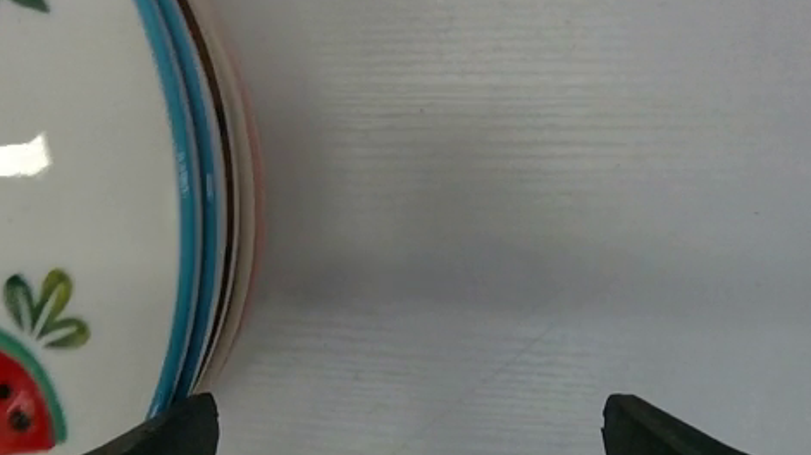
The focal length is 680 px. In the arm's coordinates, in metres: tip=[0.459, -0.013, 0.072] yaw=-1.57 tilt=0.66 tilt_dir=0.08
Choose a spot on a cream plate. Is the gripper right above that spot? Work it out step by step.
Cream plate: at (18, 311)
Going straight down, the gripper lands at: (422, 330)
Error right in the picture ≈ -0.091 m
Error up in the picture ≈ 0.021 m
Picture right, in the arm's axes = (cos(yaw), sin(yaw)) = (cos(-1.57), sin(-1.57)) = (0.001, -1.000)
Picture up, in the arm's axes = (-sin(yaw), cos(yaw)) = (1.000, 0.001)
Move = error right × picture right + error up × picture up = -0.091 × (0.001, -1.000) + 0.021 × (1.000, 0.001) = (0.021, 0.091) m
Goal = tip + move = (0.459, -0.013) + (0.021, 0.091) = (0.480, 0.078) m
Distance to move = √(0.021² + 0.091²) = 0.093 m
Lined up (within 0.02 m)? 0.093 ≥ 0.02, so no
